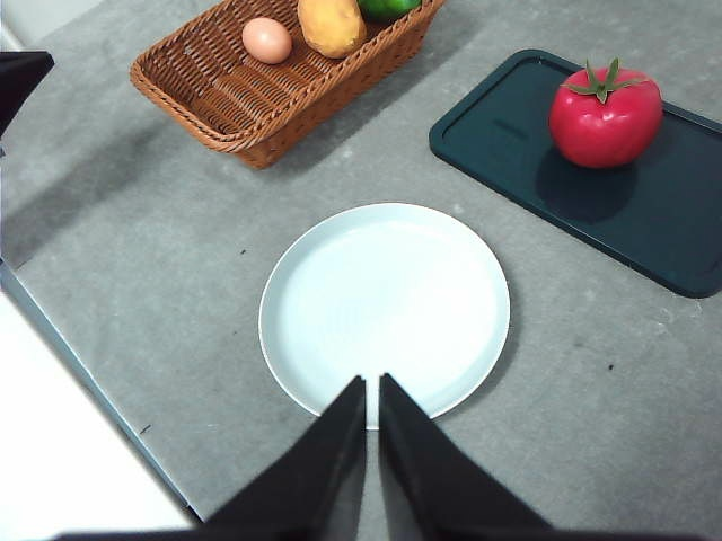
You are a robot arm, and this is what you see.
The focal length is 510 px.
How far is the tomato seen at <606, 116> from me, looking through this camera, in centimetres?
37.6 cm
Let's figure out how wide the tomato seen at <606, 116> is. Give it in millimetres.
80 mm
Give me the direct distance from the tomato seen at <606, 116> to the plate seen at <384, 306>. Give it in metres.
0.216 m
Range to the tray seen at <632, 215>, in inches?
15.6 in
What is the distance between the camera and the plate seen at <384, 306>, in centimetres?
39.0 cm
